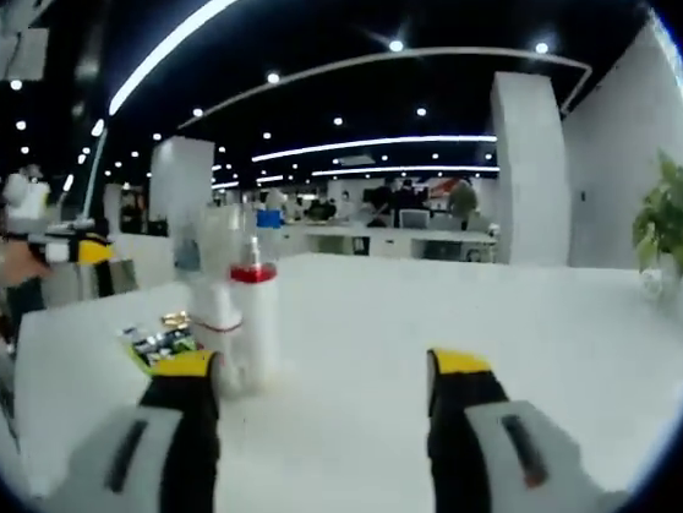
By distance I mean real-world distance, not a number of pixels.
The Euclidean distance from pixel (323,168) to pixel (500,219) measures 3.20 metres.
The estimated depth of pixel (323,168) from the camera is 4.49 metres.
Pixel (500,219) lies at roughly 2.32 metres from the camera.
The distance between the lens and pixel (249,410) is 0.20 metres.
